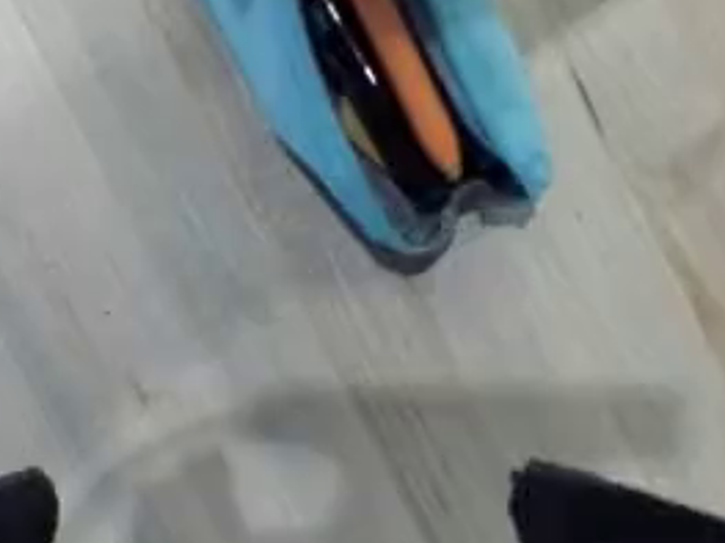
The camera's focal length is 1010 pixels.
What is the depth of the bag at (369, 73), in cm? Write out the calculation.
Actual size ≈ 7.9 cm
Edge pixels: (268, 122), (497, 13)
Size in pixels = √((497 - 268)² + (122 - 13)²) = 254 px
Distance = focal length · actual size / size in pixels = 1010 · 7.9 / 254 = 31.4 cm
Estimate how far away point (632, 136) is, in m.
0.394
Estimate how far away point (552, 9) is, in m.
0.391
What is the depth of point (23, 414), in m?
0.414
